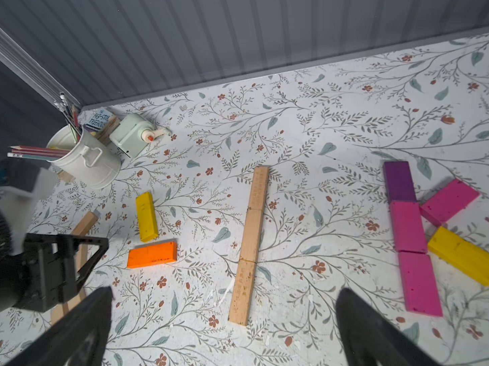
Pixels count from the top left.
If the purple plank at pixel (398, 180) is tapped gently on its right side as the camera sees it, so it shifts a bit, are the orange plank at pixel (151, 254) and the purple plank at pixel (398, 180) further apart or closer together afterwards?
closer together
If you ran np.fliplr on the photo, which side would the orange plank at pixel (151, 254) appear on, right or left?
right
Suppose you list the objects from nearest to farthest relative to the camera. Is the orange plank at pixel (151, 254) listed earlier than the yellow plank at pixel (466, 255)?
no
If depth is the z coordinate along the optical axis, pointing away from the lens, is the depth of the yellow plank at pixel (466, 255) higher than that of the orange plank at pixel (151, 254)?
no
